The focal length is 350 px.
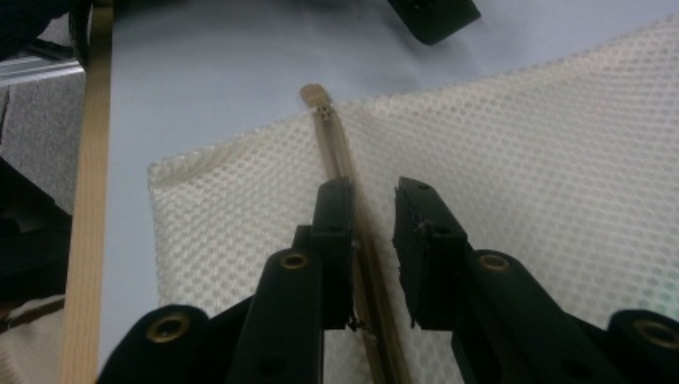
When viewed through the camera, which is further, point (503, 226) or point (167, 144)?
point (167, 144)

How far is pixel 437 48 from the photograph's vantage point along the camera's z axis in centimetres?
17.2

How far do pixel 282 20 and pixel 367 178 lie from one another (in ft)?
0.370

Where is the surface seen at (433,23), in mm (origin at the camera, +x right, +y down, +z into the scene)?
(40, -72, 148)

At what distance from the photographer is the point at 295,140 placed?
0.149m

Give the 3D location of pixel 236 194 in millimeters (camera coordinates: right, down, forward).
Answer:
(-41, 1, 140)

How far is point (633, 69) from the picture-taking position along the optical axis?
0.518ft

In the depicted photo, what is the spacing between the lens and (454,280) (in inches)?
2.95

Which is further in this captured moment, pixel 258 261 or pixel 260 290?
pixel 258 261

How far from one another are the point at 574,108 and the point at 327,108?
109mm

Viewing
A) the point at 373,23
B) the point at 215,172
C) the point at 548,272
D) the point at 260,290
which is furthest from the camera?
the point at 373,23

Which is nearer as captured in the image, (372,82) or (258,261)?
(258,261)

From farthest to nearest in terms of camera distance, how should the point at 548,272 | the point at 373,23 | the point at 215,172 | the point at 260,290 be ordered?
the point at 373,23
the point at 215,172
the point at 548,272
the point at 260,290

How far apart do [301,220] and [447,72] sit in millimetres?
104

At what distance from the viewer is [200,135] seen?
6.29 inches

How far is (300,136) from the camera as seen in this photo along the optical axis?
150mm

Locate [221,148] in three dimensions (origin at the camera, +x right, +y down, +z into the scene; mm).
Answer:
(-50, -19, 147)

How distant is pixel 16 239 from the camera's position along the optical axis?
25.6 centimetres

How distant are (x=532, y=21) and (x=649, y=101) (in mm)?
66

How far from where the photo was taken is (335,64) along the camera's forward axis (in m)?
0.171

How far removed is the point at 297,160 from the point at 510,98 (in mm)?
99

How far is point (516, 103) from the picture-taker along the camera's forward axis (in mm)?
155

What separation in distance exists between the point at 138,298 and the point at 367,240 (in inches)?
3.73
